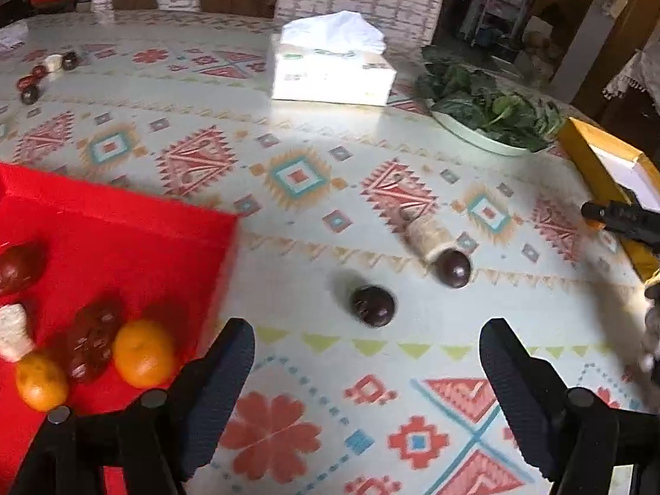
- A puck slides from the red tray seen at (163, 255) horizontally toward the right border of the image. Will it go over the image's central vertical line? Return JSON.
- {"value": "yes"}
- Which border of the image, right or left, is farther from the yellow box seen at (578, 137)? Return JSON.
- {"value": "left"}
